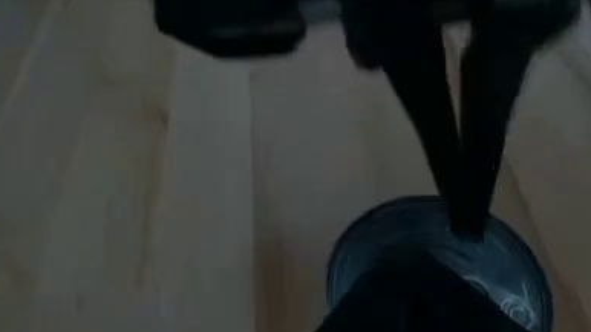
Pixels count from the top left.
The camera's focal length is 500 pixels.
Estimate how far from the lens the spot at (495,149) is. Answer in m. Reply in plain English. The distance between the lens and the spot at (495,149) is 0.156 m.
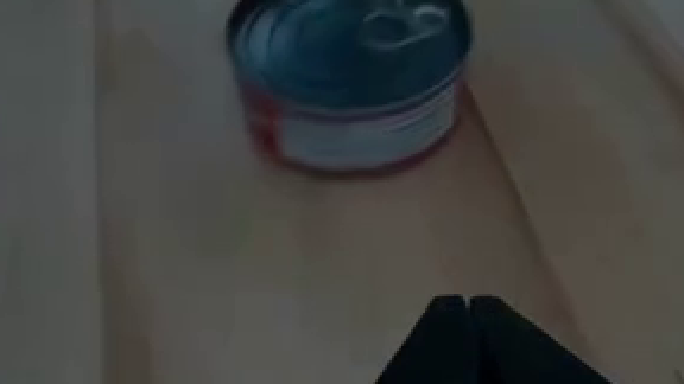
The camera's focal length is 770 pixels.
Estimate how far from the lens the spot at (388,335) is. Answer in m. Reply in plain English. The distance between the lens and the spot at (388,335) is 0.225 m.
